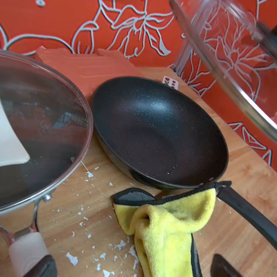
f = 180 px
### how far is the black pan at (156, 128) in front of gripper along the direction its pointing
(1) 88.1 cm
(2) 20.2 cm
(3) 183.7 cm
(4) 42.2 cm
4

### Tell me which way, left or right, the TCP should go for the black pan at (156, 128).
(1) left
(2) right
2

